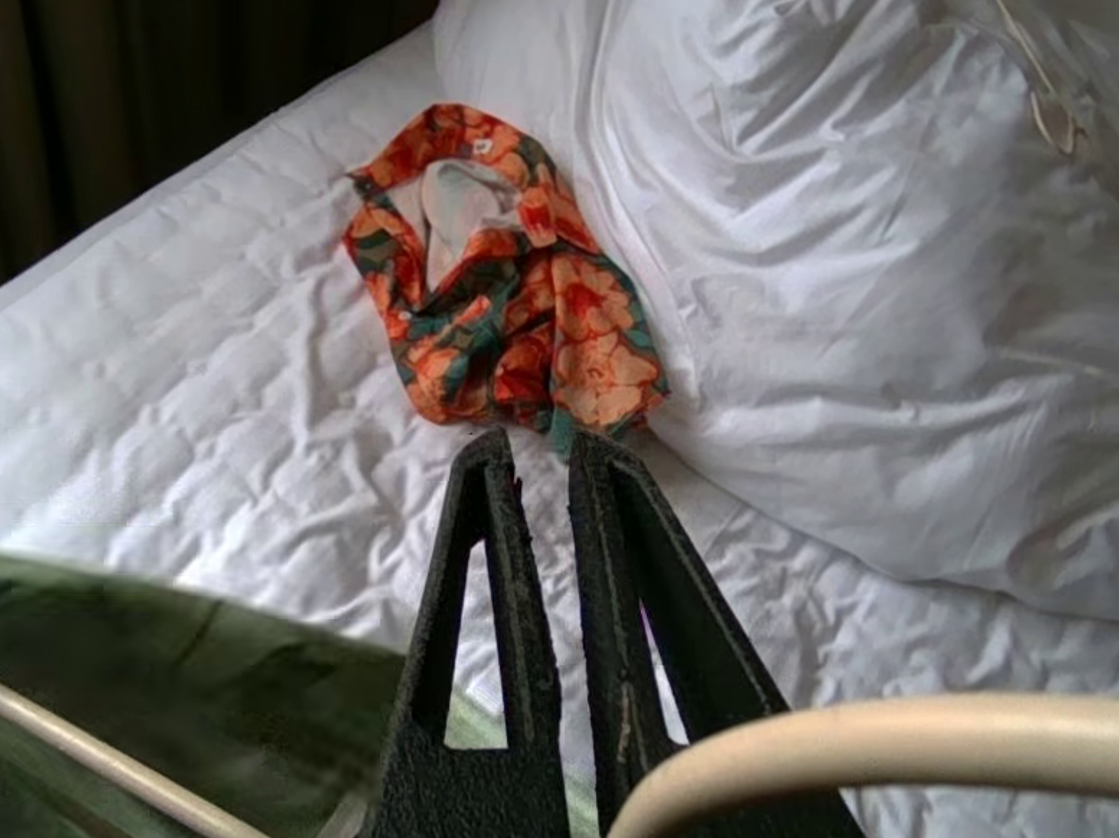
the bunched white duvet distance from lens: 761 millimetres
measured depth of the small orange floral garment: 838 millimetres
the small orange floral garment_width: 222 millimetres
